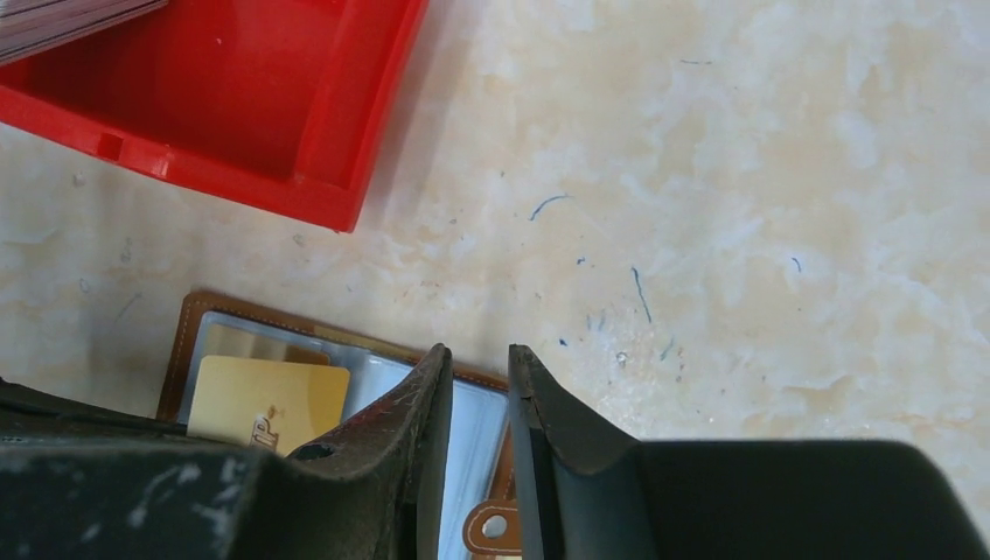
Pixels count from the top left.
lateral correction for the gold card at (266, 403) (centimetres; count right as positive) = -8.6
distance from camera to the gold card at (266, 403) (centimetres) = 19.8
